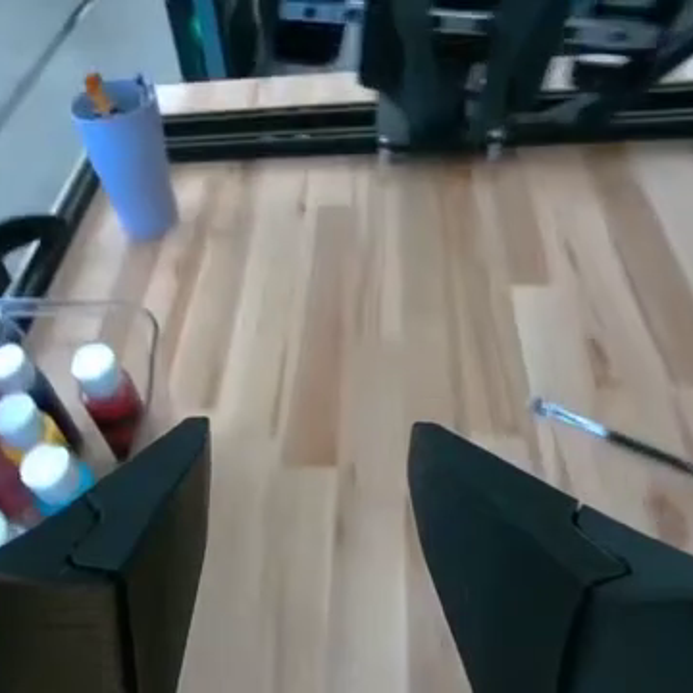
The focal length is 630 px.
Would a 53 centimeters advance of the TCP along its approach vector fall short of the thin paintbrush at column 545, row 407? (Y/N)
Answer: N
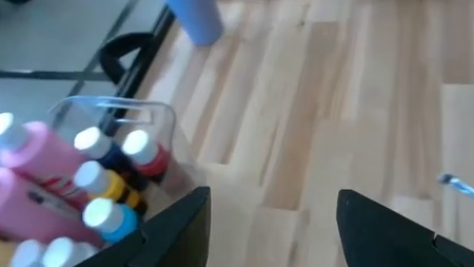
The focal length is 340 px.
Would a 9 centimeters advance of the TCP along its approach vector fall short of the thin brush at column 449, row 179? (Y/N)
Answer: Y
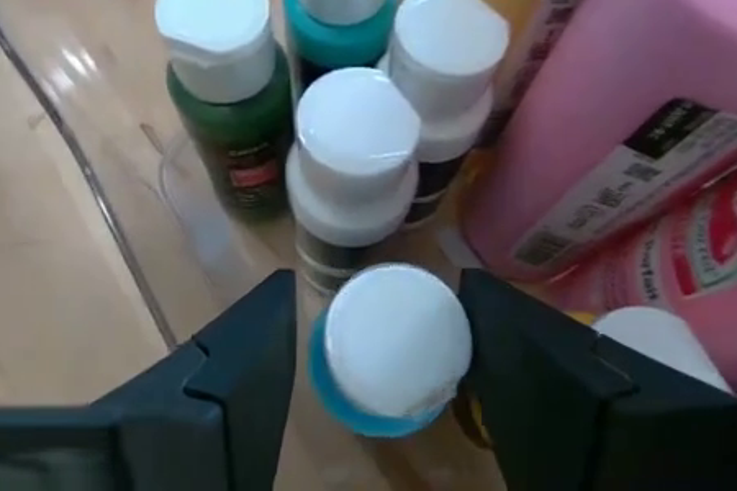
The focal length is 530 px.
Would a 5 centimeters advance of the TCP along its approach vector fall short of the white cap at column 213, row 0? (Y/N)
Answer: N
